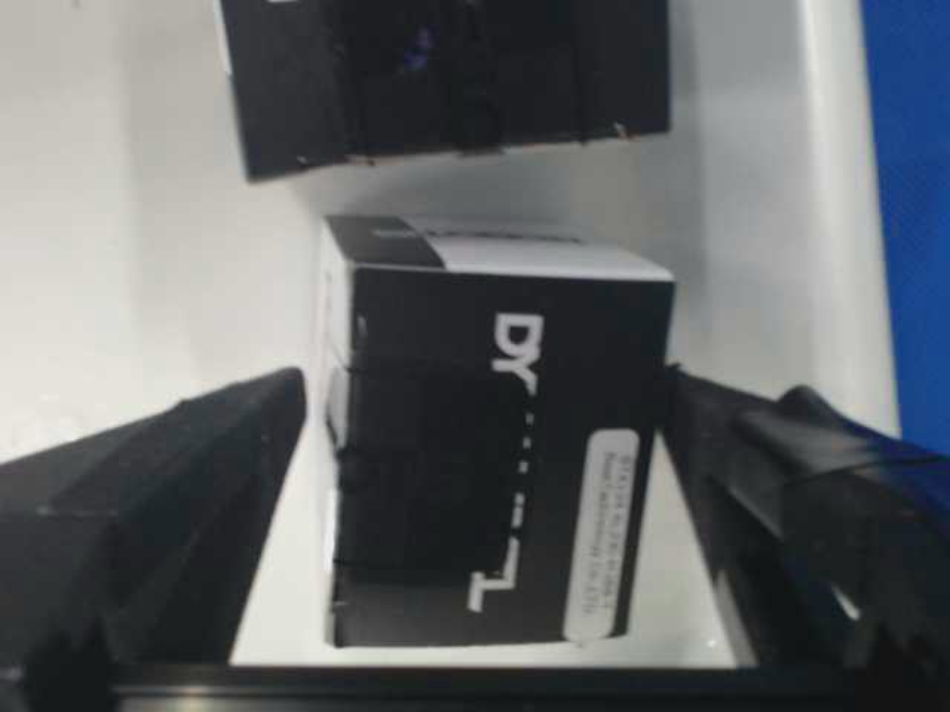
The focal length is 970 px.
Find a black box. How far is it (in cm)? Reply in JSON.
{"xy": [490, 384], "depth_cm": 13.6}
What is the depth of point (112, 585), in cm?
8.9
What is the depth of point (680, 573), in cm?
20.5
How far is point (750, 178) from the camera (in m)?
0.171
